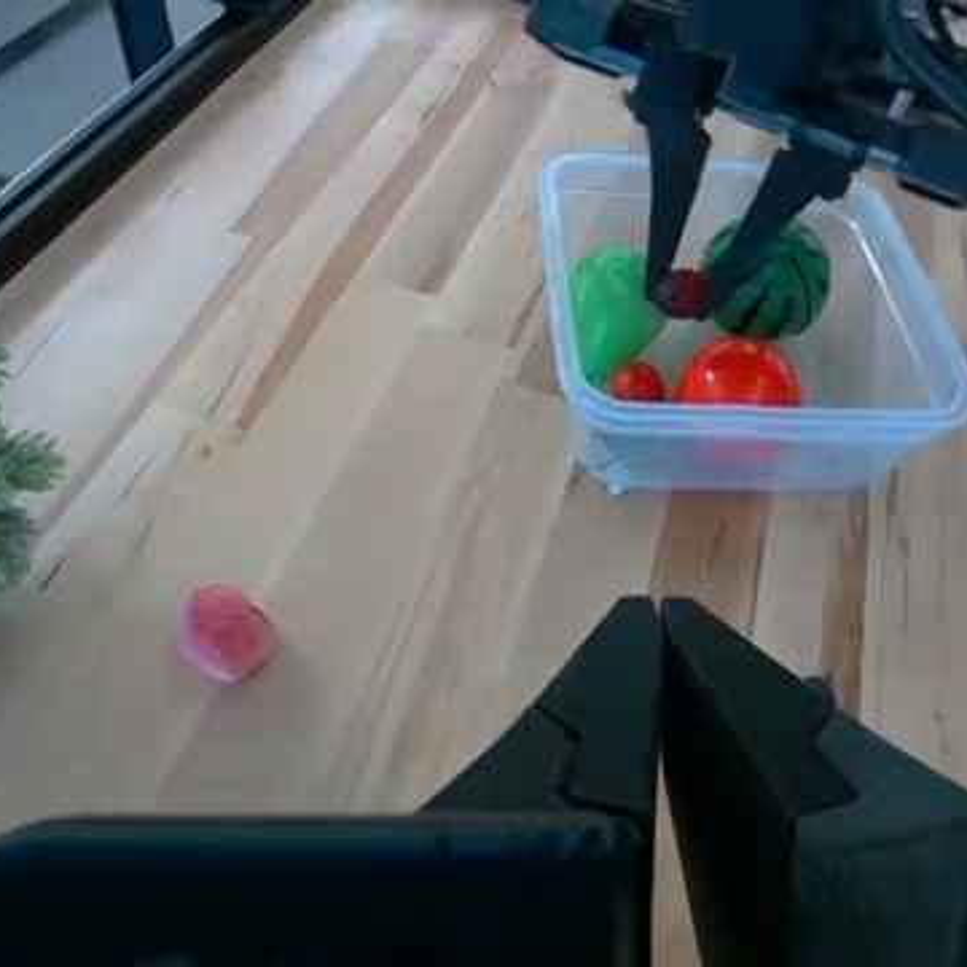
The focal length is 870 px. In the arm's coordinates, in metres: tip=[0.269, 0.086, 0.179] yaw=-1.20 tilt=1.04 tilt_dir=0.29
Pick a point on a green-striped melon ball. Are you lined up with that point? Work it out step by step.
Green-striped melon ball: at (783, 275)
Spot straight below the gripper: below the image
Error right in the image ~ 0.095 m
Error up in the image ~ 0.272 m
Image right, in the arm's axes = (cos(yaw), sin(yaw)) = (cos(-1.20), sin(-1.20)) = (0.362, -0.932)
Image up, in the arm's axes = (-sin(yaw), cos(yaw)) = (0.932, 0.362)
Move = error right * image right + error up * image up = 0.095 * (0.362, -0.932) + 0.272 * (0.932, 0.362) = (0.288, 0.010) m
New position = tip + move = (0.269, 0.086) + (0.288, 0.010) = (0.557, 0.096) m
Length of the move = sqrt(0.288**2 + 0.010**2) = 0.288 m
Lined up (within 0.02 m)? 0.288 >= 0.02, so no
